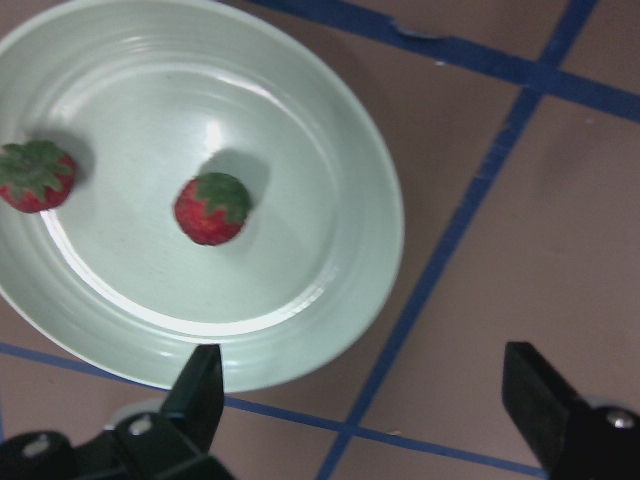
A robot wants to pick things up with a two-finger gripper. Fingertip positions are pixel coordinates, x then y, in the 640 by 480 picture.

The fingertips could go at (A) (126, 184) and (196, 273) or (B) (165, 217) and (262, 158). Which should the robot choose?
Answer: B

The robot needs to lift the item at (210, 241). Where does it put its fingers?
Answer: [[165, 166], [270, 228]]

